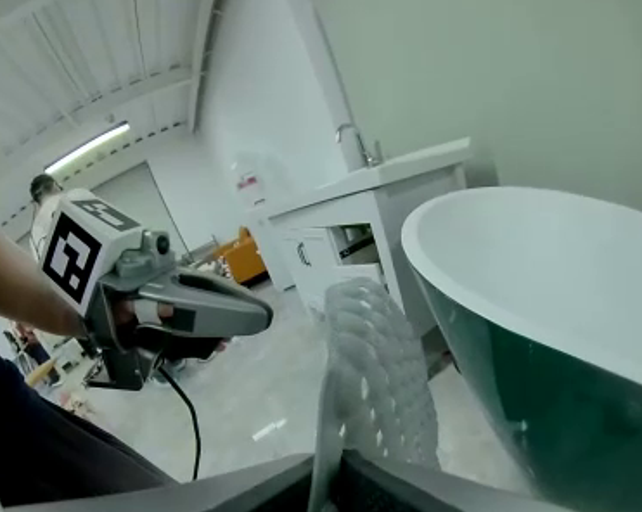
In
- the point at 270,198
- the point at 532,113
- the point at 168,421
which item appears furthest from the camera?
the point at 270,198

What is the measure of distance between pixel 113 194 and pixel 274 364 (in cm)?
497.5

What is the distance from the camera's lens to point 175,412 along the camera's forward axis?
127.1 cm

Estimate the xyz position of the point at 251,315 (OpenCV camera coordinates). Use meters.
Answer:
(-0.055, 0.045, 0.199)

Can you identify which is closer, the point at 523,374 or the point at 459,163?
the point at 523,374

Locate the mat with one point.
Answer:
(372,365)

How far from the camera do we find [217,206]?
496.9 cm

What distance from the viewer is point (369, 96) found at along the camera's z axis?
4.422 feet

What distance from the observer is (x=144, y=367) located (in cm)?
18.5

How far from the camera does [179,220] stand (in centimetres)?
477.3

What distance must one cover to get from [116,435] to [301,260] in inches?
66.35

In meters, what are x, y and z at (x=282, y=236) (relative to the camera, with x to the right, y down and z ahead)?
(-0.207, -0.111, 1.447)

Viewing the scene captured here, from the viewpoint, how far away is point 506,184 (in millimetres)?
931

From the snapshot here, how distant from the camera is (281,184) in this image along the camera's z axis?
242.5cm

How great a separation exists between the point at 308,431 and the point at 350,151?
4.879 ft

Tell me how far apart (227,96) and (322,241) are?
246.5cm

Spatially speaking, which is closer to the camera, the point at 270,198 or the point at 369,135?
the point at 369,135

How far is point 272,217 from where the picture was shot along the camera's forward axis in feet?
4.79
